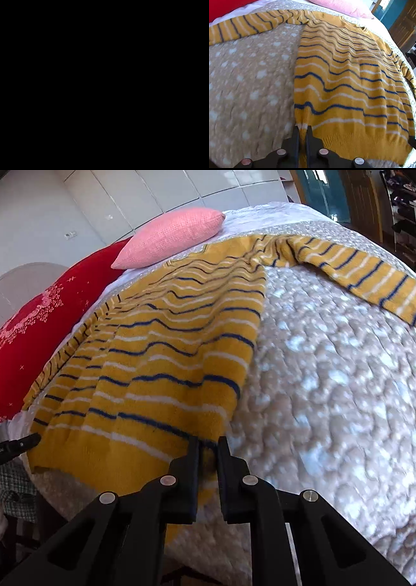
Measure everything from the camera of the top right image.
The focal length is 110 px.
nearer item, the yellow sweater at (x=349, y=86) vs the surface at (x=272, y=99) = The surface at (x=272, y=99)
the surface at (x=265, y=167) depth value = 5.2 centimetres
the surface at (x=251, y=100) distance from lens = 13.8 centimetres
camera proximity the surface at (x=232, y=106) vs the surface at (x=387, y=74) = The surface at (x=232, y=106)
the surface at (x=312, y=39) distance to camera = 24.7 centimetres
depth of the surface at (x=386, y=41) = 56.1 centimetres
